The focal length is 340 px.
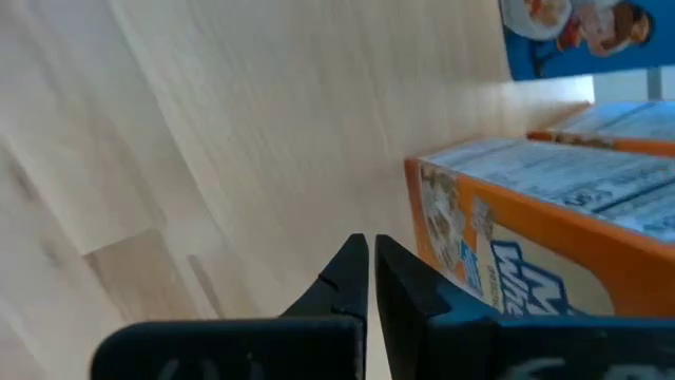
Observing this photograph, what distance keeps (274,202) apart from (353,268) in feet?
0.25

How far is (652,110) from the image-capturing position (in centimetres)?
14.1

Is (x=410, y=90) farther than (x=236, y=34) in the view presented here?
Yes

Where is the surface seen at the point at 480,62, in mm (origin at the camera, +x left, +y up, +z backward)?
(-63, 59, -156)

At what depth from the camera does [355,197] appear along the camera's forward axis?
15.5cm

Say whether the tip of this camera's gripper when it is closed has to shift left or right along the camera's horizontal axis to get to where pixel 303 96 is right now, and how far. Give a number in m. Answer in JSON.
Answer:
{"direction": "left", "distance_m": 0.027}

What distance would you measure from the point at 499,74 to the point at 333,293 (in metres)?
0.14

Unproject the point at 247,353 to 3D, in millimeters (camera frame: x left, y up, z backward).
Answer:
(10, -17, -36)

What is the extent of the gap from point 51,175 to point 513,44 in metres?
0.22

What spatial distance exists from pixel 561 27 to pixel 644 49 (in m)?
0.03

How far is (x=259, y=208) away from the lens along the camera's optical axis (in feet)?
0.48

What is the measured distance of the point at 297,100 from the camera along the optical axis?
13.9 centimetres

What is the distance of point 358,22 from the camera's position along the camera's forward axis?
5.43 inches

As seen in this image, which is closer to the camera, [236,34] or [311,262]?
[236,34]

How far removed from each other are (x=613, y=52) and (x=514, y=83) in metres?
0.05

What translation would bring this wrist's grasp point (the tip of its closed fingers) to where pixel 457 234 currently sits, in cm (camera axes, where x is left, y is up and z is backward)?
(-3.1, 0.2, -1.6)

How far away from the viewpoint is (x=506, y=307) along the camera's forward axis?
108 mm

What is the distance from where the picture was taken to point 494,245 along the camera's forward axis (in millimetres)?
106

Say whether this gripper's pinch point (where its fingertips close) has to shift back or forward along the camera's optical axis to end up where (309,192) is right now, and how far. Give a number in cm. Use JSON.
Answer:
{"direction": "forward", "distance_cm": 4.0}

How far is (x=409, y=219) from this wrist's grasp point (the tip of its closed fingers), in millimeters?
60

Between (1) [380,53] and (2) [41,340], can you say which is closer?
(1) [380,53]

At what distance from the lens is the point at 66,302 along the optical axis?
17.4 cm

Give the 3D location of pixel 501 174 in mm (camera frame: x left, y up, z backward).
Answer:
(-51, 5, -111)

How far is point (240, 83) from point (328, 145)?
0.139 ft

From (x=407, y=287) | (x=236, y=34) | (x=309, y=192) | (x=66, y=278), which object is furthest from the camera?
(x=66, y=278)

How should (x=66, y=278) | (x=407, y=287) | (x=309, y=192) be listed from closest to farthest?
(x=407, y=287), (x=309, y=192), (x=66, y=278)

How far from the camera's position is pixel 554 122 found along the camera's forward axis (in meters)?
0.17
